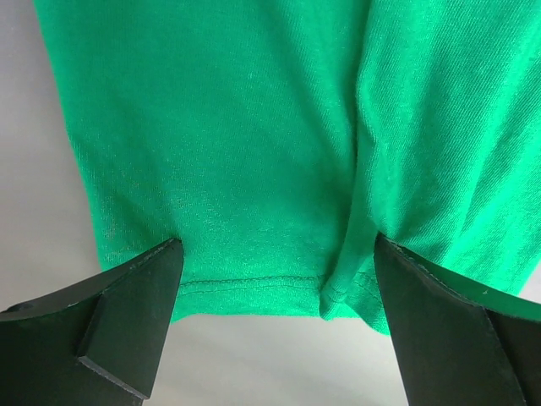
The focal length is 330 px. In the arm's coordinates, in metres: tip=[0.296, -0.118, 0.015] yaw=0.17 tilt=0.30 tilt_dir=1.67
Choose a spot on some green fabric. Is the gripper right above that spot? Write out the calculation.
Green fabric: at (267, 133)
Where the gripper would land: (276, 241)
Error right in the image ~ -0.004 m
Error up in the image ~ 0.050 m
Image right, in the arm's axes = (cos(yaw), sin(yaw)) = (cos(0.17), sin(0.17)) = (0.986, 0.169)
Image up, in the arm's axes = (-sin(yaw), cos(yaw)) = (-0.169, 0.986)
Move = error right * image right + error up * image up = -0.004 * (0.986, 0.169) + 0.050 * (-0.169, 0.986) = (-0.012, 0.049) m
Goal = tip + move = (0.296, -0.118) + (-0.012, 0.049) = (0.284, -0.069) m
Distance to move = sqrt((-0.012)**2 + 0.049**2) = 0.050 m
Lined up (within 0.02 m)? 0.050 >= 0.02, so no
